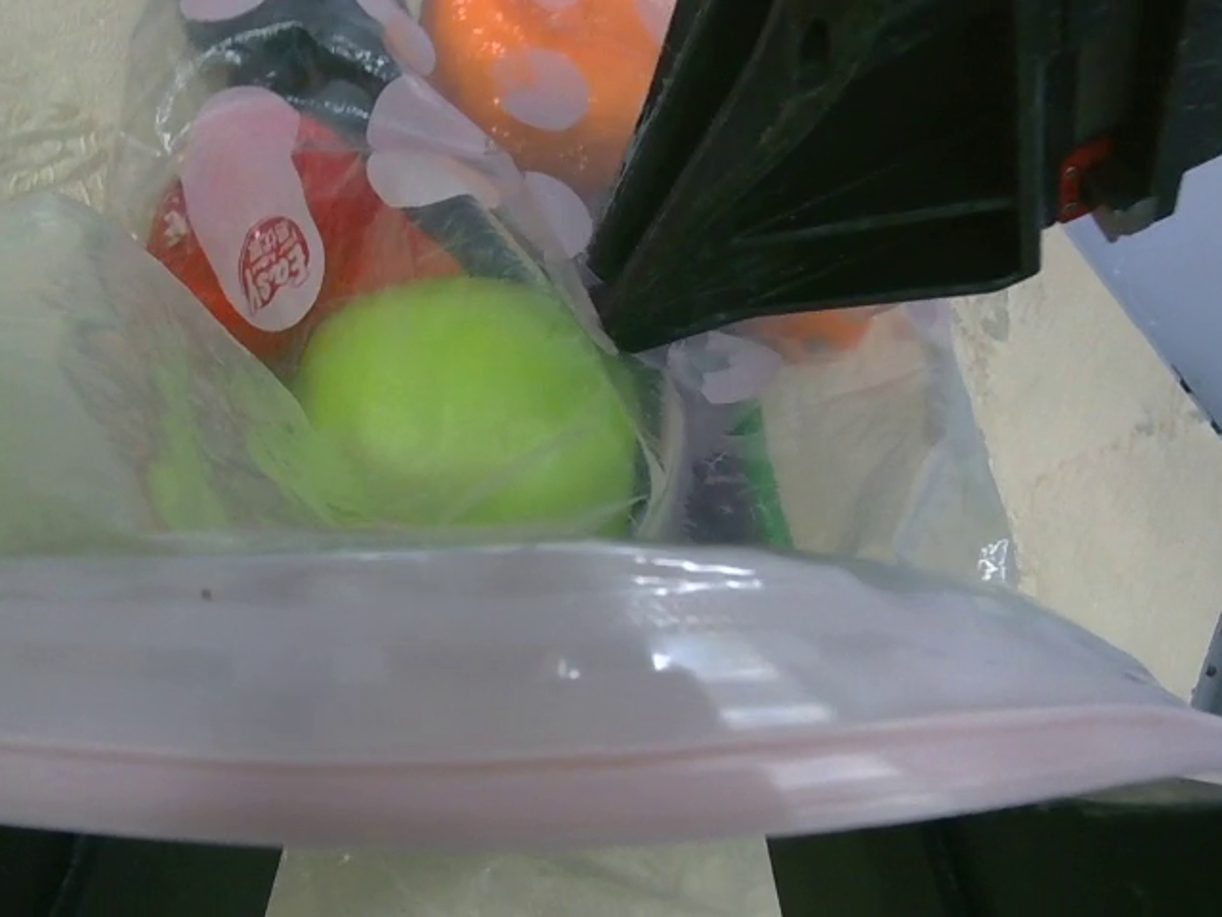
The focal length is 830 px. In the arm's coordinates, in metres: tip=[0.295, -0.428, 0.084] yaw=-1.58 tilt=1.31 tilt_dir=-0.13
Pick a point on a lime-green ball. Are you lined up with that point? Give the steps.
Lime-green ball: pixel (455, 381)
Spot straight below the gripper: (422, 669)
Gap right in the picture ≈ -0.014 m, after correcting for the viewing angle (in raw pixels, the point is right of the landing spot)
Gap up in the picture ≈ 0.045 m
Picture right, in the arm's axes = (cos(yaw), sin(yaw)) = (cos(-1.58), sin(-1.58)) = (-0.009, -1.000)
Picture up, in the arm's axes = (-sin(yaw), cos(yaw)) = (1.000, -0.009)
Move = gap right · picture right + gap up · picture up = -0.014 · (-0.009, -1.000) + 0.045 · (1.000, -0.009) = (0.045, 0.014) m
Target = tip + move = (0.295, -0.428) + (0.045, 0.014) = (0.340, -0.414) m
Distance to move = √(0.045² + 0.014²) = 0.047 m
Lined up (within 0.02 m)? 0.047 ≥ 0.02, so no
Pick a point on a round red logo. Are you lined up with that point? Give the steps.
Round red logo: pixel (275, 253)
Spot straight below the gripper: (422, 669)
Gap right in the picture ≈ -0.053 m
Gap up in the picture ≈ 0.069 m
Picture right, in the arm's axes = (cos(yaw), sin(yaw)) = (cos(-1.58), sin(-1.58)) = (-0.009, -1.000)
Picture up, in the arm's axes = (-sin(yaw), cos(yaw)) = (1.000, -0.009)
Move = gap right · picture right + gap up · picture up = -0.053 · (-0.009, -1.000) + 0.069 · (1.000, -0.009) = (0.069, 0.052) m
Target = tip + move = (0.295, -0.428) + (0.069, 0.052) = (0.364, -0.376) m
Distance to move = √(0.069² + 0.052²) = 0.086 m
Lined up (within 0.02 m)? 0.086 ≥ 0.02, so no
